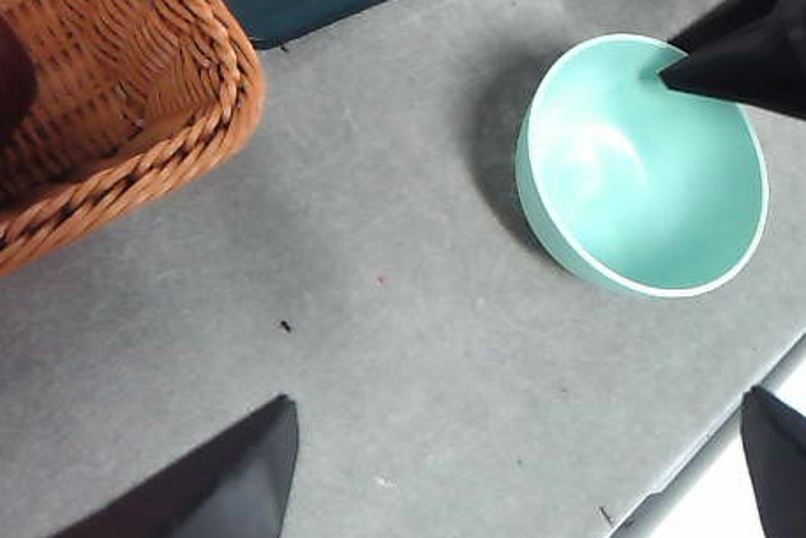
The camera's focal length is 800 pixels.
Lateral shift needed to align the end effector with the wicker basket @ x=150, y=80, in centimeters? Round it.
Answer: 14 cm left
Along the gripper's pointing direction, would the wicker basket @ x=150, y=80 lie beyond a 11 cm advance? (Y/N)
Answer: Y
